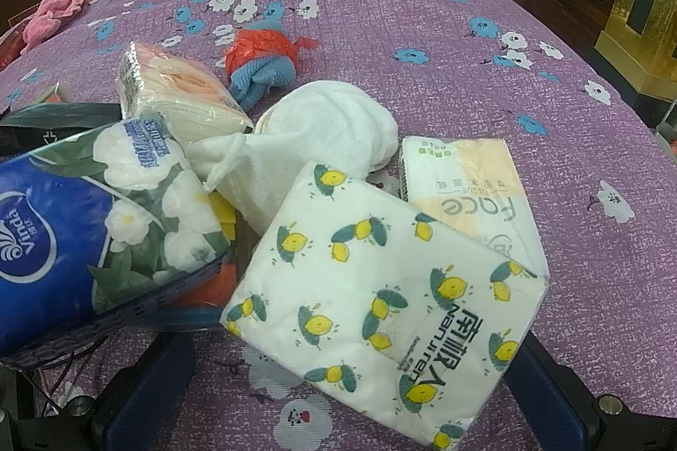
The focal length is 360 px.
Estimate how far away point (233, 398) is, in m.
0.099
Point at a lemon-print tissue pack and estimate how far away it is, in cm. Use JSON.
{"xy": [390, 309], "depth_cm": 8.2}
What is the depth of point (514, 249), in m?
0.108
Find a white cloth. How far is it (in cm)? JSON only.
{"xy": [325, 122], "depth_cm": 13.0}
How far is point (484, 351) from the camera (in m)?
0.077
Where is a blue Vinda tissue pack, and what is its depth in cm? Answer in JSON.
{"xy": [99, 219], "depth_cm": 7.0}
